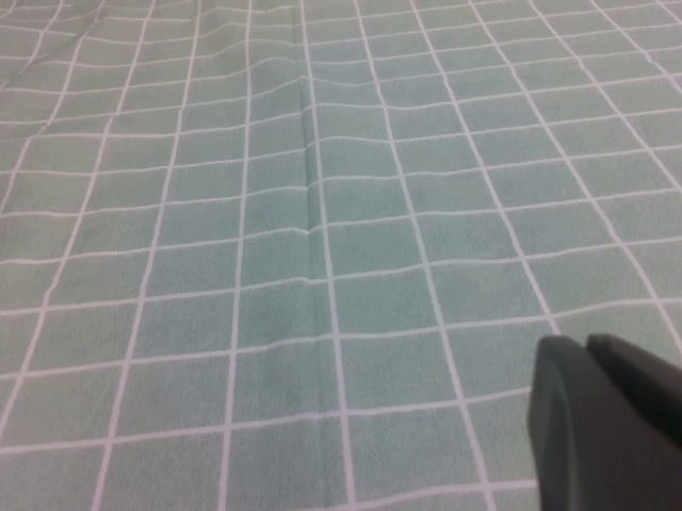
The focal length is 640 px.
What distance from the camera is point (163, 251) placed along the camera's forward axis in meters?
0.31

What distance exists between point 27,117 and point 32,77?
63mm

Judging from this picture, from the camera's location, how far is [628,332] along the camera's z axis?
253mm

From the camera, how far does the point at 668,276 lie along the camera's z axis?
0.897 feet

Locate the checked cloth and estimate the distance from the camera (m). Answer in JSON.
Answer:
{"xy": [320, 266], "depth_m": 0.295}

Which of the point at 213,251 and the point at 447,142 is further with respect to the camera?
the point at 447,142

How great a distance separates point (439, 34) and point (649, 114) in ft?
0.53

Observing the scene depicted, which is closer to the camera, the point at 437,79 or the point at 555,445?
the point at 555,445

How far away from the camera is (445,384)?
24.2 centimetres

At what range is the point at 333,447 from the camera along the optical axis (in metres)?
0.23

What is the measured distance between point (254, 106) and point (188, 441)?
0.784 feet

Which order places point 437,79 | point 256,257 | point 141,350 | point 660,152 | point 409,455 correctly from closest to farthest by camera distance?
1. point 409,455
2. point 141,350
3. point 256,257
4. point 660,152
5. point 437,79

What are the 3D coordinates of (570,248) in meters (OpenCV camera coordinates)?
(0.107, -0.006, 0.290)

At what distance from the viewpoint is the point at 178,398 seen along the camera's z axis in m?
0.25

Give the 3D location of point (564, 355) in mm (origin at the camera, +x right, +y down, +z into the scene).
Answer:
(37, 15, 104)

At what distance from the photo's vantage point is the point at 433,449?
0.732ft

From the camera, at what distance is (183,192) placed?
0.35m

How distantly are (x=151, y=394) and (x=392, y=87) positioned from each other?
0.25 meters
